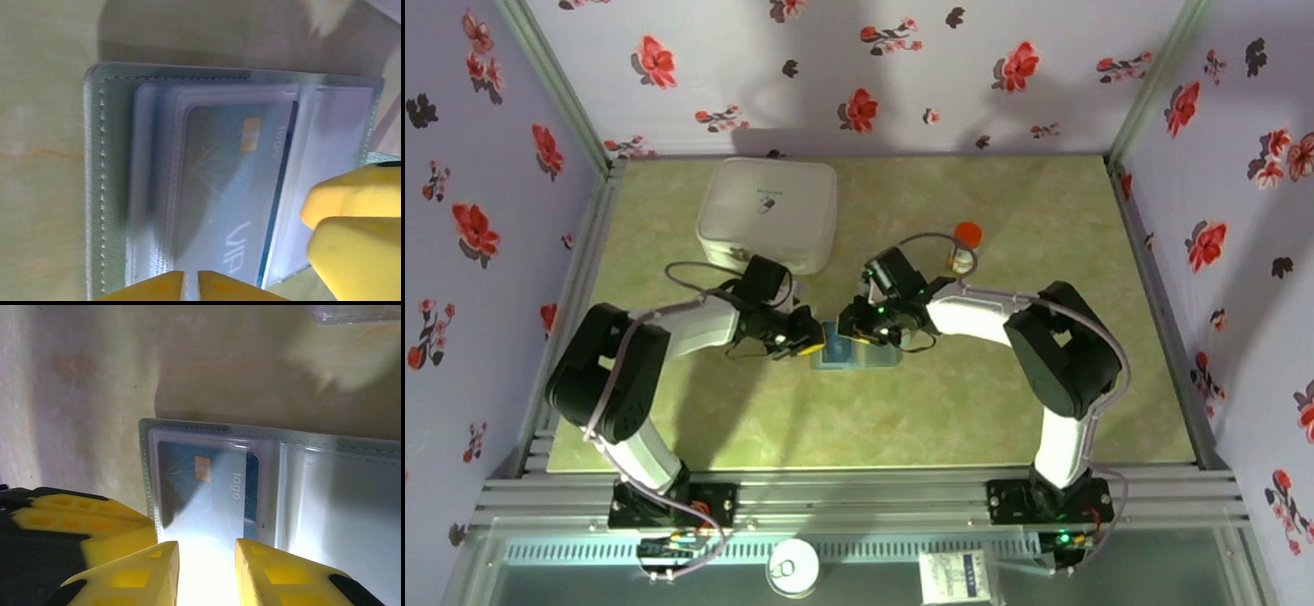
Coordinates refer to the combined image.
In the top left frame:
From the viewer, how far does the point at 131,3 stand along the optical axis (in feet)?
0.261

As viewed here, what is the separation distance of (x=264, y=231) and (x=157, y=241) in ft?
0.183

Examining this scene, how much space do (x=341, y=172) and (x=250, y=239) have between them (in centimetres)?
7.0

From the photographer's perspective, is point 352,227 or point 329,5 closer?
point 352,227

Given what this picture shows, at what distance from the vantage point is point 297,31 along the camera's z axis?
0.124 m

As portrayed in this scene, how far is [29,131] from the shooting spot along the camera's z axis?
0.072 metres

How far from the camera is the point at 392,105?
20.5cm

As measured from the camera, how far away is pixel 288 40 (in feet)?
0.400

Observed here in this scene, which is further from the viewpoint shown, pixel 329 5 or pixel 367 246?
pixel 329 5

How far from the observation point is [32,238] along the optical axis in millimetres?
80

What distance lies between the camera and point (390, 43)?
0.581ft

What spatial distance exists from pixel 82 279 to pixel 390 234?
0.085 metres

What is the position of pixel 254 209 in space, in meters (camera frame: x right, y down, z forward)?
(0.020, 0.022, 0.121)

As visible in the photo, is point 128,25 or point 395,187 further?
point 395,187

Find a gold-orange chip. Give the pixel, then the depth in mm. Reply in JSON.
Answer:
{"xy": [252, 129], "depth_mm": 105}

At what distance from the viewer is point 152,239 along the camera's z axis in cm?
9.2

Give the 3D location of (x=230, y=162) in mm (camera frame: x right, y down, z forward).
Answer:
(9, 4, 103)

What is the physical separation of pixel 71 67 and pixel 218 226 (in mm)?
67
